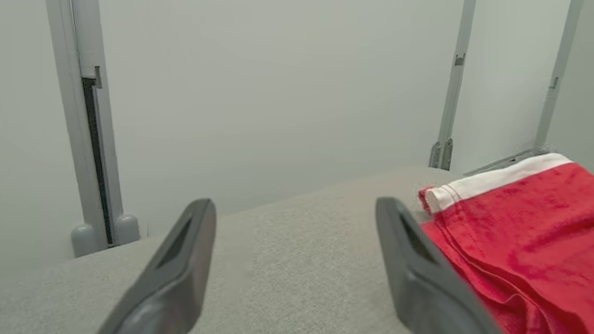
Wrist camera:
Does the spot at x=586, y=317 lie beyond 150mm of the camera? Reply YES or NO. YES
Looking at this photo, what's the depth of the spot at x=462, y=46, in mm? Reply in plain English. From the viewpoint of this photo, the spot at x=462, y=46 is 1221mm away.
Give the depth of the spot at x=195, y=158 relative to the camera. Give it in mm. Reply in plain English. The spot at x=195, y=158 appears at a camera distance of 803mm.
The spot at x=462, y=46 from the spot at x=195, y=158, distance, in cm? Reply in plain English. The spot at x=462, y=46 and the spot at x=195, y=158 are 89cm apart.
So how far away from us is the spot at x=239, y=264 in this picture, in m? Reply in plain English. Seen from the camera, the spot at x=239, y=264 lies at a depth of 0.38m.
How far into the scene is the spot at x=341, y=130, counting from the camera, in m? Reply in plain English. From where the picture was taken, the spot at x=341, y=130 is about 1.03m away.
